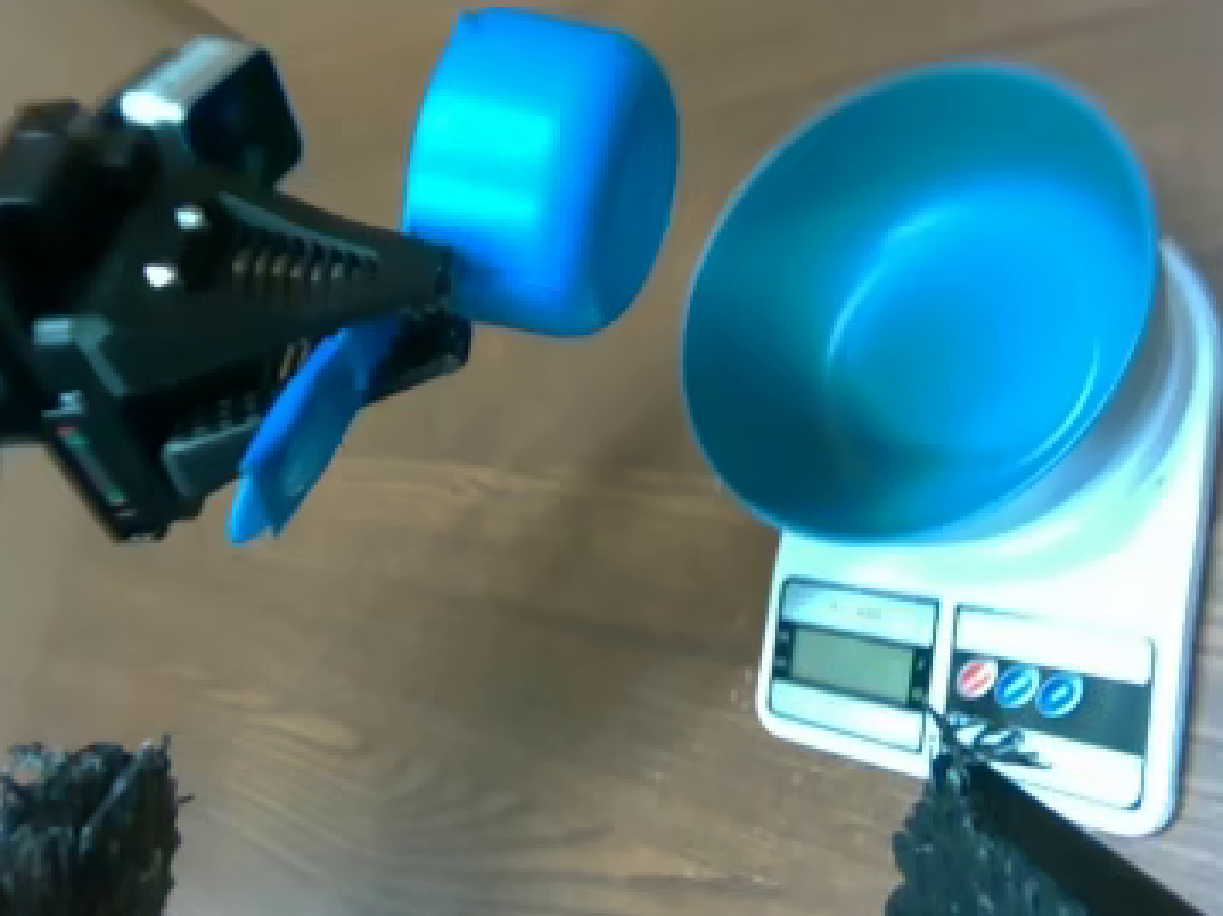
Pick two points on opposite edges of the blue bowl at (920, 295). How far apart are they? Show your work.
Actual size ≈ 16.5 cm
Opposite edges: (722, 479), (1115, 129)
Size in the image = √((1115 - 722)² + (479 - 129)²) = 526 px
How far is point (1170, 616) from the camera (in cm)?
34.9
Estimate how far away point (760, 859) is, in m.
0.441
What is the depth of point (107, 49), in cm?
93.6
